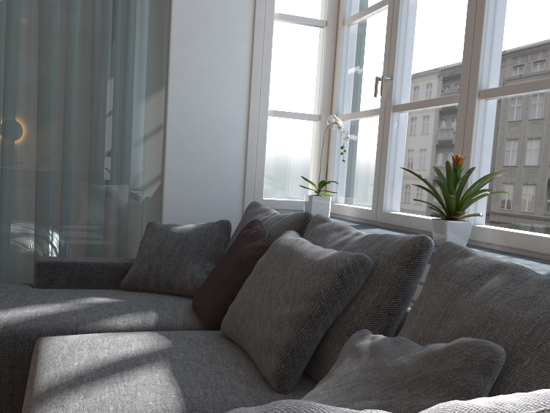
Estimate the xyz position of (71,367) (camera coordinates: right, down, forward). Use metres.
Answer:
(-0.59, 0.46, 1.86)

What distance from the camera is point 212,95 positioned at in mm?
3588

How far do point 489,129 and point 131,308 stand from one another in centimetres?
3344

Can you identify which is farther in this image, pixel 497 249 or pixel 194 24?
pixel 194 24

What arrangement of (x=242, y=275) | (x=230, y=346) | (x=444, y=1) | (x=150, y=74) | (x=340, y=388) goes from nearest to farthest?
1. (x=340, y=388)
2. (x=230, y=346)
3. (x=242, y=275)
4. (x=150, y=74)
5. (x=444, y=1)

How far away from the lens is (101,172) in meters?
3.44

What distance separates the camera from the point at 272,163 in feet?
103

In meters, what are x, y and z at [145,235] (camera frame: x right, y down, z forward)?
(-0.63, 0.14, 3.18)

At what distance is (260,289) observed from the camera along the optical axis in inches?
81.9

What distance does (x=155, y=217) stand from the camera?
3535 mm

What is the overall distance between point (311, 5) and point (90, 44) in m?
28.9

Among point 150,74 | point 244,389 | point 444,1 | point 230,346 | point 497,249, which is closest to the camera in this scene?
point 244,389

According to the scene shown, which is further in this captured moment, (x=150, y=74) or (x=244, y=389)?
(x=150, y=74)

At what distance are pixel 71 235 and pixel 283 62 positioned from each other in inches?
1119

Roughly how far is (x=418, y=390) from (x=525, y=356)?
20 cm

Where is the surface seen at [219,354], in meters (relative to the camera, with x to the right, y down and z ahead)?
(-0.18, 0.47, 2.03)

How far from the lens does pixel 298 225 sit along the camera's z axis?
8.28 ft

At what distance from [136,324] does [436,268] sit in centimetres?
134

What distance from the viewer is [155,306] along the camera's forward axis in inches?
106

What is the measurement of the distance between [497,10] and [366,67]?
946 cm

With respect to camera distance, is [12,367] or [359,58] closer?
[12,367]

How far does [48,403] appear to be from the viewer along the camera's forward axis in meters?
1.59

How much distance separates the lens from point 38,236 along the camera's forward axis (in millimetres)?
3364
